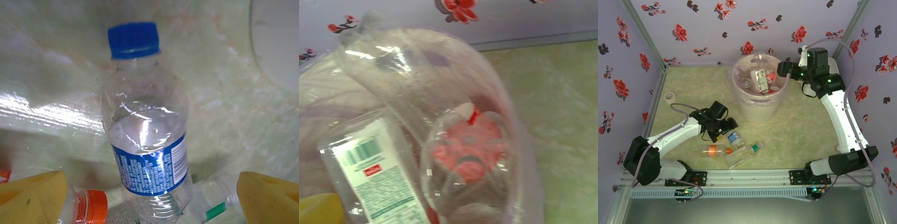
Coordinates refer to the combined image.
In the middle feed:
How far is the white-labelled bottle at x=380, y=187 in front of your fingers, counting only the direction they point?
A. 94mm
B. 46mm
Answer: A. 94mm
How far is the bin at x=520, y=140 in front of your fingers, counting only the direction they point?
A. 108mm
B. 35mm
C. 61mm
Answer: C. 61mm
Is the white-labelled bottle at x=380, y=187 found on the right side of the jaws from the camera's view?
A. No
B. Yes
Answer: A. No
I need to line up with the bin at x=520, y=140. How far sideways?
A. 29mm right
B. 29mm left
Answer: A. 29mm right
